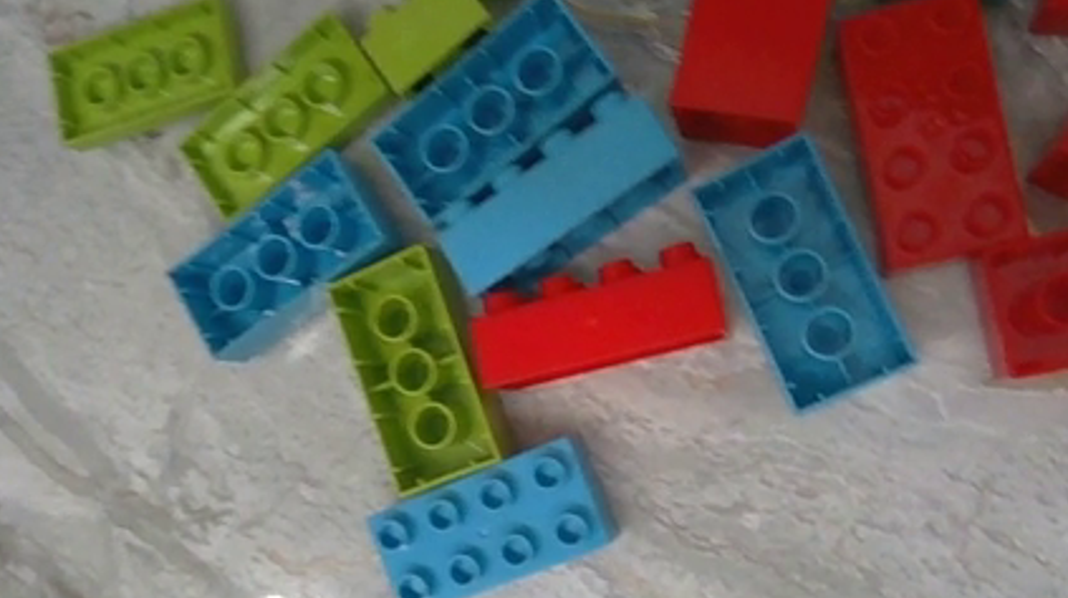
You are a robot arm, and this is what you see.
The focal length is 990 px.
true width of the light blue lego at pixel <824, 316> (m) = 0.030
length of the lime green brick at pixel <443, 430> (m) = 0.064
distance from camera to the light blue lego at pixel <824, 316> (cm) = 24.7
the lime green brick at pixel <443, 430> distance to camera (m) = 0.280
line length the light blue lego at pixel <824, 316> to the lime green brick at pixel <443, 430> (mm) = 106
